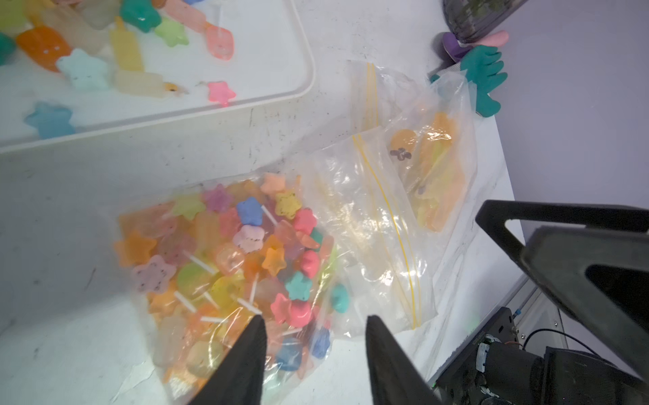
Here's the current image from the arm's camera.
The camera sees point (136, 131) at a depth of 161 millimeters.
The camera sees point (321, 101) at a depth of 245 millimeters.
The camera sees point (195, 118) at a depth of 181 millimeters.
